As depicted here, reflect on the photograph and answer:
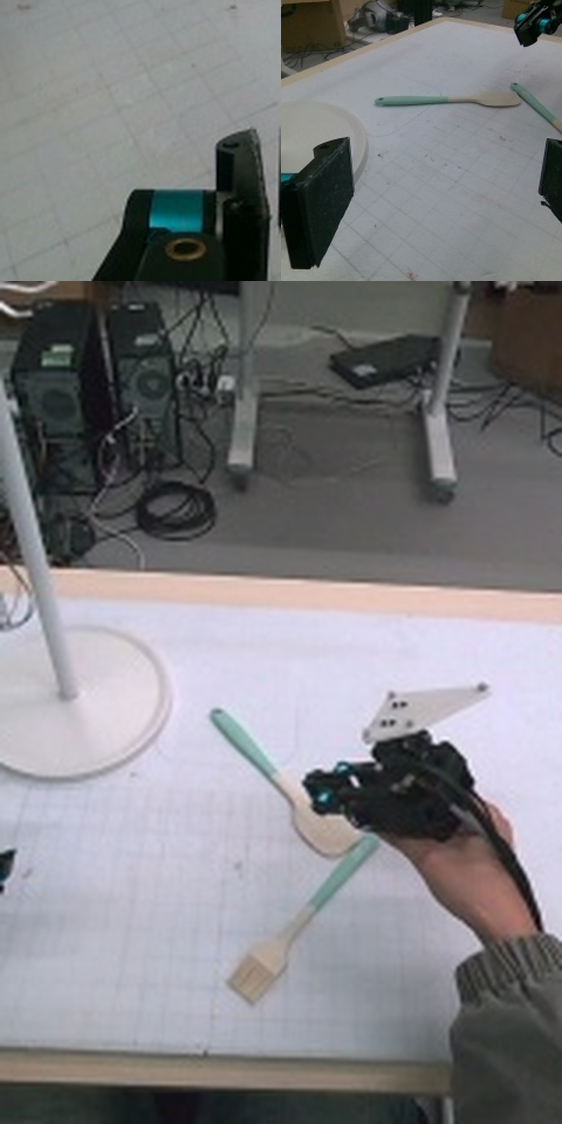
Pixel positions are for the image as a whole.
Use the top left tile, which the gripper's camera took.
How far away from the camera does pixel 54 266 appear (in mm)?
211

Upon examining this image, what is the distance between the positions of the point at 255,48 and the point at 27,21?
0.15 m

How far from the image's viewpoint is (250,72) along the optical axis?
0.25 metres

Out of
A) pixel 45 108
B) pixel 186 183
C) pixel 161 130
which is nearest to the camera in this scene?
pixel 186 183

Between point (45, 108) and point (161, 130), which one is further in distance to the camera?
point (45, 108)

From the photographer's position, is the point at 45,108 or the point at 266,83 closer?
the point at 266,83

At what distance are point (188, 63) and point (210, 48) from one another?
0.02 m

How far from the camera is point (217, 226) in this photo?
0.08 metres

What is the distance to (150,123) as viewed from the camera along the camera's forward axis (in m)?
0.25

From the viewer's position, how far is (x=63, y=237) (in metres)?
0.22

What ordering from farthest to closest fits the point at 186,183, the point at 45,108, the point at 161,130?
the point at 45,108 > the point at 161,130 > the point at 186,183

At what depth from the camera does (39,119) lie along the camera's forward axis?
266 millimetres

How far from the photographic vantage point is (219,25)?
11.02 inches

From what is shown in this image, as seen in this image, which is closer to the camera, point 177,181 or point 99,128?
point 177,181

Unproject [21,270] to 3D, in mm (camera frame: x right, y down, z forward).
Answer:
(-49, 55, 214)

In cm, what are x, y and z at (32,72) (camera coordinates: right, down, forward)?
(-6.0, -3.8, 29.0)

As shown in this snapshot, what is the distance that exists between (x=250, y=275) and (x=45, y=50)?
0.25 m

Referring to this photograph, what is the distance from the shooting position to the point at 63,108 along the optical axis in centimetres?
26.7

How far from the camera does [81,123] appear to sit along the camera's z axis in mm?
257

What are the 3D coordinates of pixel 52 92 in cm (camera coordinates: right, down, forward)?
(-4.7, -2.6, 27.6)

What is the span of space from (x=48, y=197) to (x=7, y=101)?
2.83 inches

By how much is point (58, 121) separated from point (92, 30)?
0.07 meters

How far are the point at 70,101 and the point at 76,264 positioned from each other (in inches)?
3.73
